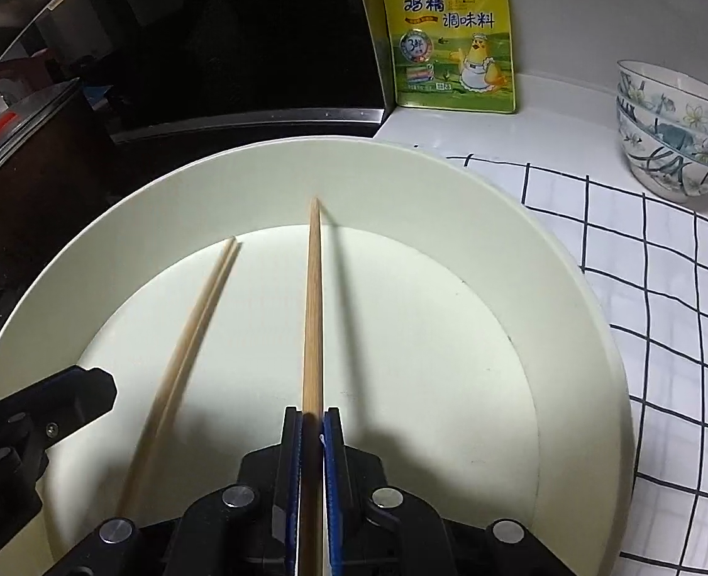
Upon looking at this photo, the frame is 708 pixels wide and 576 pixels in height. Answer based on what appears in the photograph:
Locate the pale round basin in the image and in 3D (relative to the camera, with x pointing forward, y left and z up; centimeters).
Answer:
(578, 306), at (11.2, -7.4, -0.4)

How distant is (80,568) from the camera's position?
0.136 ft

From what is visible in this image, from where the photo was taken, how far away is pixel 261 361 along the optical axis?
179 mm

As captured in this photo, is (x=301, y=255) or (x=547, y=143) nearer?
(x=301, y=255)

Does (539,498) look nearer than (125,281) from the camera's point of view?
Yes

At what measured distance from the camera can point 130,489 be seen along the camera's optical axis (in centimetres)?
14.3

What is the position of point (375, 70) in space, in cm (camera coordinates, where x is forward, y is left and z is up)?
(33.4, -2.6, 21.2)

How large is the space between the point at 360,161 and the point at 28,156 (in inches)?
8.65

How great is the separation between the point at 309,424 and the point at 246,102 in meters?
0.421

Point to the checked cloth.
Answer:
(685, 281)

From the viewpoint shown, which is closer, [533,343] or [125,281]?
[533,343]

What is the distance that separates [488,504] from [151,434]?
0.518 ft

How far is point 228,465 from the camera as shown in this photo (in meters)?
0.148

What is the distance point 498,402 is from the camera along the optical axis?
5.87 inches

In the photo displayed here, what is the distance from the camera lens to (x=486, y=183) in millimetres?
148

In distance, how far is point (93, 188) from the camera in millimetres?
242

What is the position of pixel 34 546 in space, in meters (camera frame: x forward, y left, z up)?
(0.112, 0.162, -0.129)

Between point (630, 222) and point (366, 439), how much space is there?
0.231 metres

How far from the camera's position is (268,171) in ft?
0.693
